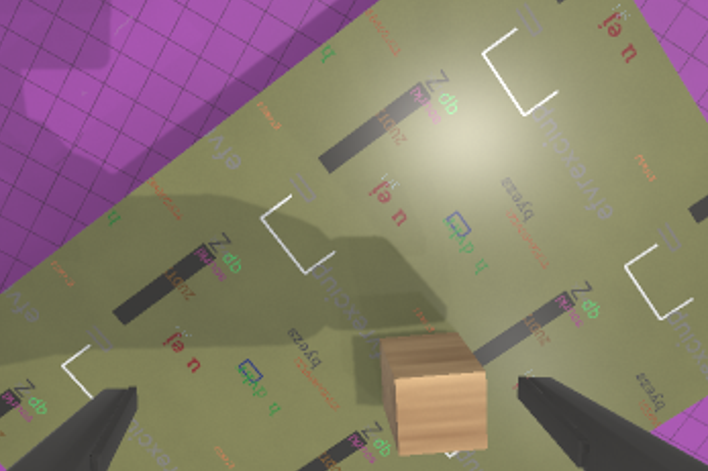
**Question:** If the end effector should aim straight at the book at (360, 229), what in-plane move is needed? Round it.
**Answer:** Right 0.01 meters and up 0.03 meters

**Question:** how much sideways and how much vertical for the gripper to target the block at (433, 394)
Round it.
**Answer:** Right 0.03 meters and down 0.01 meters

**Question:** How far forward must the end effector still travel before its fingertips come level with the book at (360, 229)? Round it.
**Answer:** 0.04 meters

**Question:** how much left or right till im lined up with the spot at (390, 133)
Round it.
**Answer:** Right 0.02 meters

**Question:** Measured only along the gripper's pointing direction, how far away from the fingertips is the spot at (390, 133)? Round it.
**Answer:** 0.03 meters

